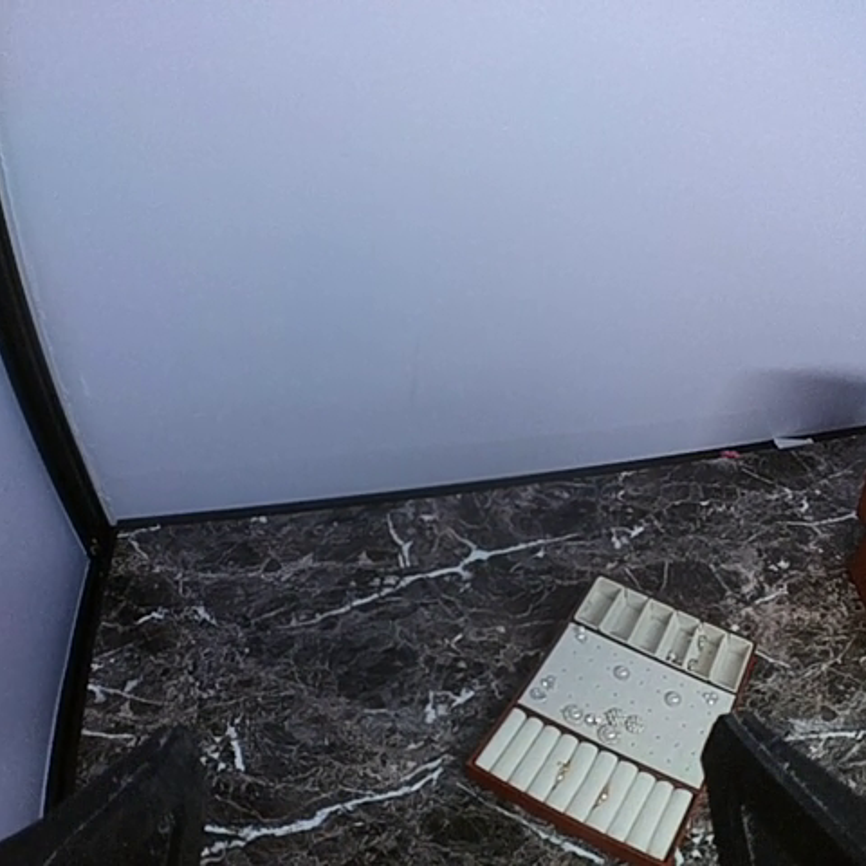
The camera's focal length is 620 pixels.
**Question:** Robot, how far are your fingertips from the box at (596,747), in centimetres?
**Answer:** 35.3

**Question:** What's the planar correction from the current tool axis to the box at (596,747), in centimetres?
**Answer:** right: 10.4, then down: 27.0

